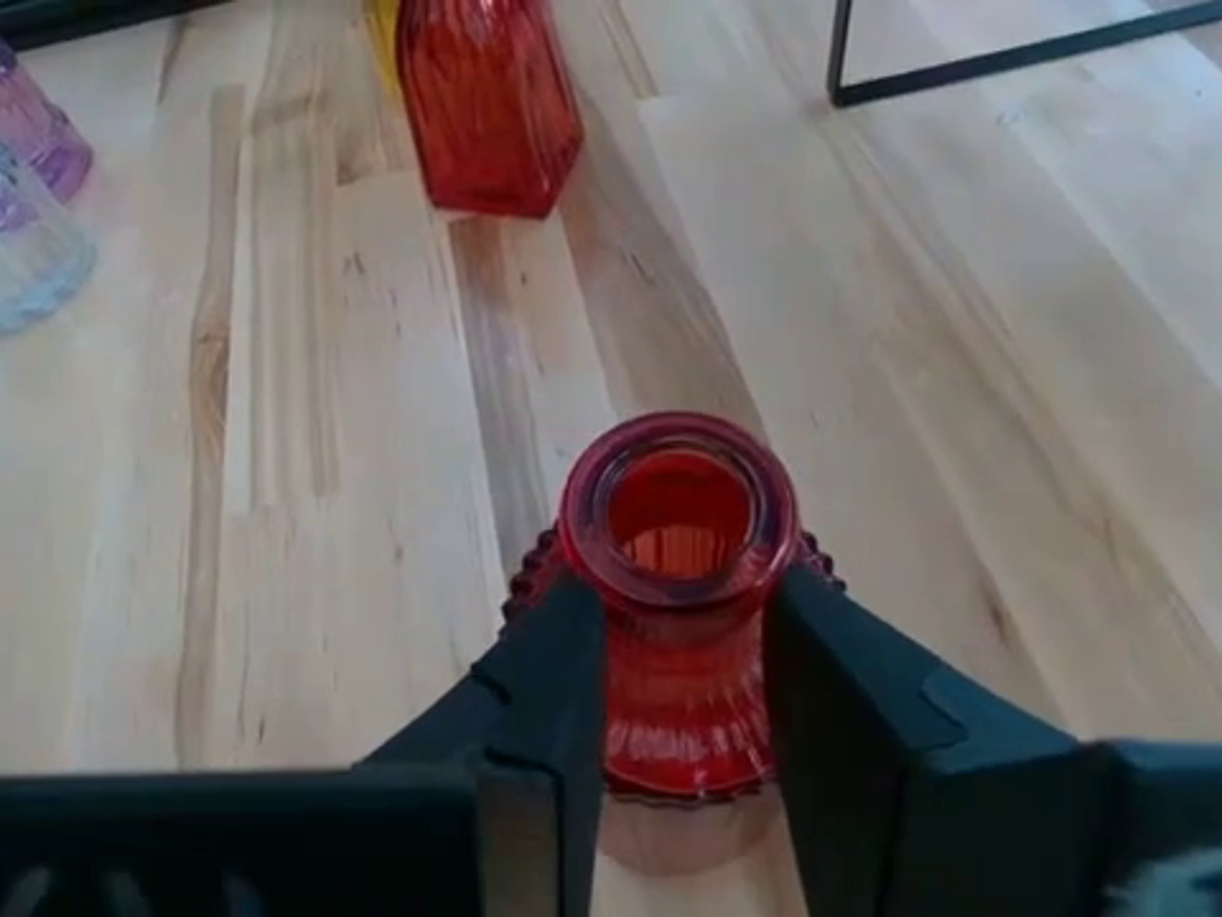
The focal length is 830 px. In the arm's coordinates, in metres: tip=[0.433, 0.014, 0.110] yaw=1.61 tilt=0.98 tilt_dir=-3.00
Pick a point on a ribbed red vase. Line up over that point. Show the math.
Ribbed red vase: at (670, 612)
Spot straight below the gripper: (684, 598)
Gap right in the image ≈ -0.002 m
Gap up in the image ≈ -0.005 m
Image right, in the arm's axes = (cos(yaw), sin(yaw)) = (cos(1.61), sin(1.61)) = (-0.039, 0.999)
Image up, in the arm's axes = (-sin(yaw), cos(yaw)) = (-0.999, -0.039)
Move = gap right × image right + gap up × image up = -0.002 × (-0.039, 0.999) + (-0.005) × (-0.999, -0.039) = (0.005, -0.002) m
Target = tip + move = (0.433, 0.014) + (0.005, -0.002) = (0.438, 0.012) m
Distance to move = √(0.005² + (-0.002)²) = 0.005 m
Lined up already (within 0.02 m)? 0.005 < 0.02, so yes
